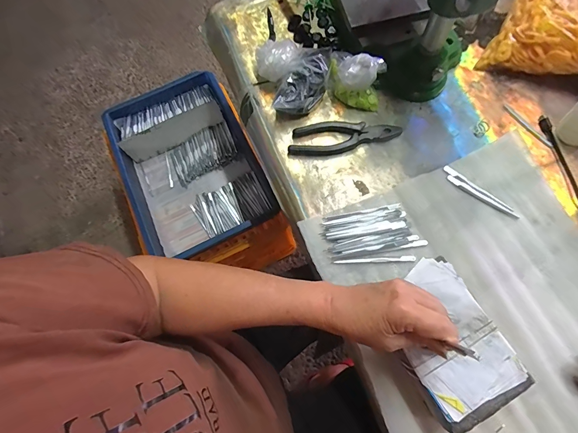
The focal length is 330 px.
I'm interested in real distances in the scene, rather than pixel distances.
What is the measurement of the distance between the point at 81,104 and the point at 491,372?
4.855 ft

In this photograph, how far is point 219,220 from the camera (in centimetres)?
74.9

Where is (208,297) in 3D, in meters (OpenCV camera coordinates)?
(-0.077, 0.077, 0.309)

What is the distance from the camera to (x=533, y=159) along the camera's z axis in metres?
0.47

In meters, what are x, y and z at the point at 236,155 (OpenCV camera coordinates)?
(-0.126, -0.148, 0.788)

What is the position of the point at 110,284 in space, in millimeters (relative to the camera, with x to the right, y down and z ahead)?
(-144, 55, 263)

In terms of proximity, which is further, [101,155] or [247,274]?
[101,155]

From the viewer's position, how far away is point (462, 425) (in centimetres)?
32.1

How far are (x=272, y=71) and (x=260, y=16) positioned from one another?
0.16 meters

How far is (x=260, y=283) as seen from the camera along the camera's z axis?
0.33 meters

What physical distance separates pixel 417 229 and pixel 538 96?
29.8cm

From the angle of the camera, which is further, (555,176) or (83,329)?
(555,176)

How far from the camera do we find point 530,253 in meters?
0.42

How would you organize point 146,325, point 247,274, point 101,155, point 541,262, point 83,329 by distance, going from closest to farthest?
point 83,329 → point 146,325 → point 247,274 → point 541,262 → point 101,155

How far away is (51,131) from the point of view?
118.9 centimetres

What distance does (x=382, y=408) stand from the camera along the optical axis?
37.7 cm

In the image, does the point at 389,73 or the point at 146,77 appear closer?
the point at 389,73

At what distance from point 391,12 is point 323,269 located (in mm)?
410

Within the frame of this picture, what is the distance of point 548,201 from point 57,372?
56.4 centimetres

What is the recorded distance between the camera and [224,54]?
1.849 feet

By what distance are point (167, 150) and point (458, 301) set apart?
0.72 m

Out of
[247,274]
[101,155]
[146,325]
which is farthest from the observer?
[101,155]

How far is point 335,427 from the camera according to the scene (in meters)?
0.47
